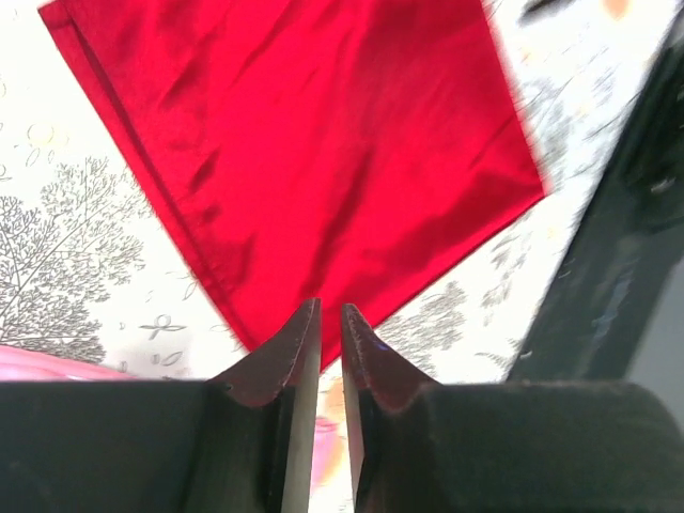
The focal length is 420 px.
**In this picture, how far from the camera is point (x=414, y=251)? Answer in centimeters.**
about 26.6 cm

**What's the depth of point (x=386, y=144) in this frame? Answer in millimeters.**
about 254 mm

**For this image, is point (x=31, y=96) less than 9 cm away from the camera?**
nope

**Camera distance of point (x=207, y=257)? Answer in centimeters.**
about 22.0 cm

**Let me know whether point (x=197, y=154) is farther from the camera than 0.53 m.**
nope

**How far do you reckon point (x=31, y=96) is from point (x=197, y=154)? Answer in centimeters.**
about 7.5 cm

